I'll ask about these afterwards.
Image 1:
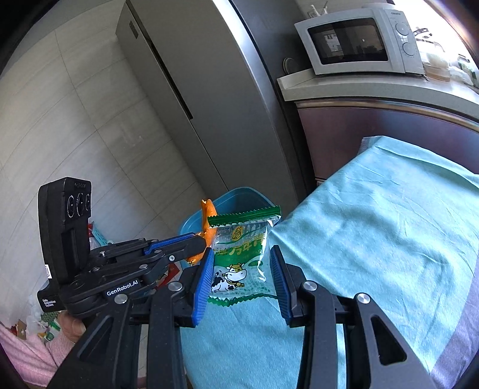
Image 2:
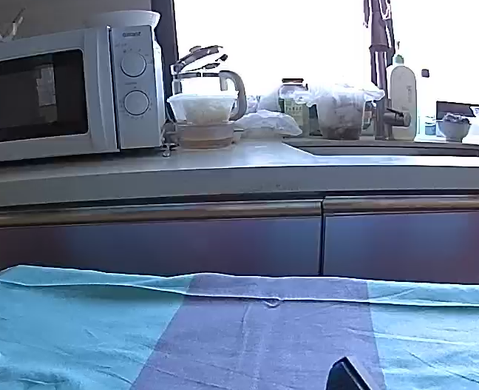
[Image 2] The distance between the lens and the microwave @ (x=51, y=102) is 822 mm.
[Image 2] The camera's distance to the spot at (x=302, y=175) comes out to 695 mm.
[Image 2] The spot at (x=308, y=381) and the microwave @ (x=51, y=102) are 741 mm apart.
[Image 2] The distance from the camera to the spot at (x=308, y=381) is 286 mm.
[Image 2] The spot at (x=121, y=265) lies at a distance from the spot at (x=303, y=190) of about 305 mm.
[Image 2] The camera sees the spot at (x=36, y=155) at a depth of 827 mm.
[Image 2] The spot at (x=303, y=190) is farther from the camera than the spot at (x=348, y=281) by 272 mm.
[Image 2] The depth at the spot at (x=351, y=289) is 415 mm.
